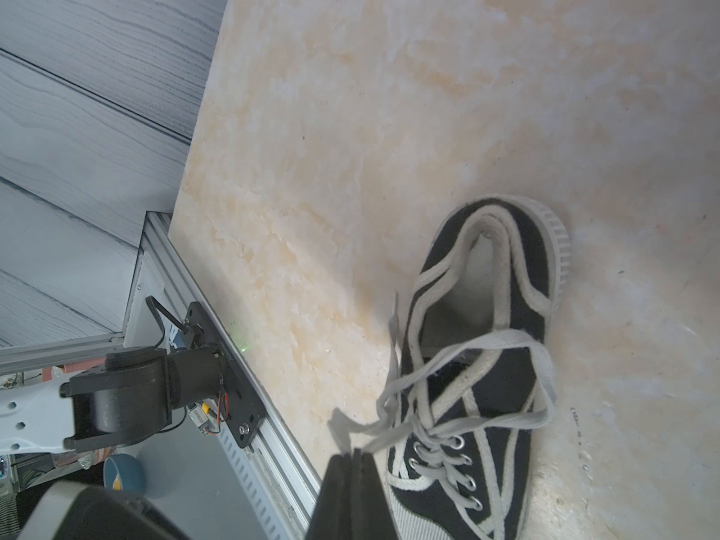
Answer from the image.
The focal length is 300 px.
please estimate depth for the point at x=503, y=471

About 163 mm.

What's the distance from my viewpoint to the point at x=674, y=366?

About 158 mm.

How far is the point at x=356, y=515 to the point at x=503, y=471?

About 136 mm.

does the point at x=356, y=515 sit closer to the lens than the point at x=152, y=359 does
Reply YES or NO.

YES.

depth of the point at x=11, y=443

About 247 mm.

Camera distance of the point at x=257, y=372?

About 360 mm.

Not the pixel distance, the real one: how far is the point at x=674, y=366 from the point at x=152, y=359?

About 414 mm.

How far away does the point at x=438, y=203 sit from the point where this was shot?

About 230 mm.

